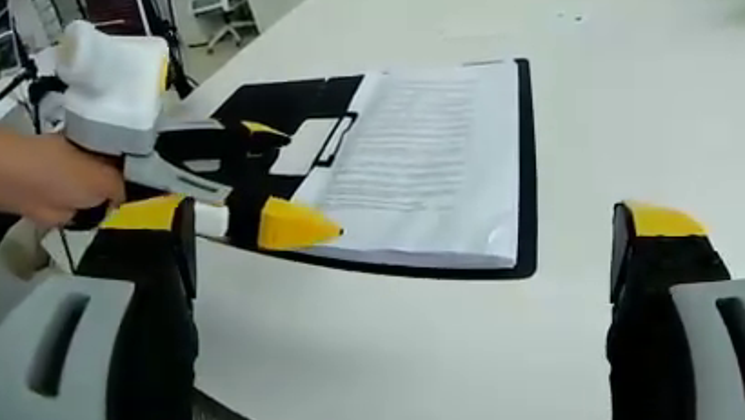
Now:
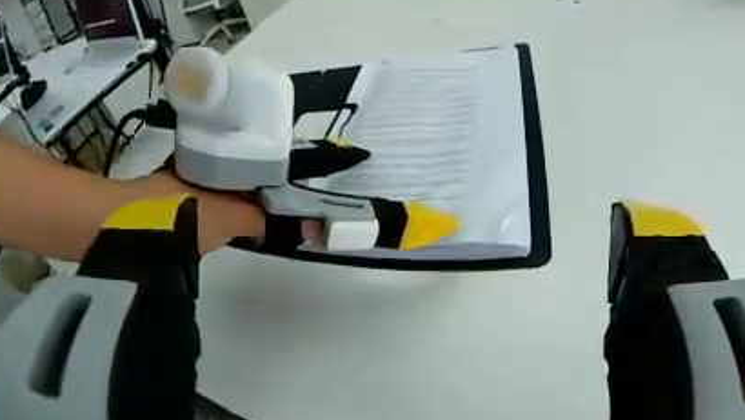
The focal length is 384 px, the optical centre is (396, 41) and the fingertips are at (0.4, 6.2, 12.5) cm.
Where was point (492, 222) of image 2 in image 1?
[479, 233]
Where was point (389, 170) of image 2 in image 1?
[383, 178]
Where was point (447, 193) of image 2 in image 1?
[438, 203]
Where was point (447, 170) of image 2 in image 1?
[439, 180]
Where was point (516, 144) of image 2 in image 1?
[509, 158]
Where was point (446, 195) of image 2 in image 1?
[437, 205]
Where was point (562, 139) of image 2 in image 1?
[555, 154]
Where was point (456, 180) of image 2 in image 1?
[448, 191]
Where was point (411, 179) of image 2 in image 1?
[404, 188]
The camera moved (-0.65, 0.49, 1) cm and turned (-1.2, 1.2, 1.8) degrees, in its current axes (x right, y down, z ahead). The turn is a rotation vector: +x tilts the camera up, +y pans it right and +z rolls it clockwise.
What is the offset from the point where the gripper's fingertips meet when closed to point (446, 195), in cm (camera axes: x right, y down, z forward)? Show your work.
In image 1: (437, 205)
Lens distortion: too large to triangulate
Depth by eye ≈ 29.2 cm
Right of the camera ≈ 4.0 cm
Down from the camera ≈ 12.5 cm
Offset = (right, down, depth) - fingertips = (4.0, 12.5, 29.2) - (0.4, 6.2, 12.5) = (3.6, 6.3, 16.7) cm
Between the fingers? no
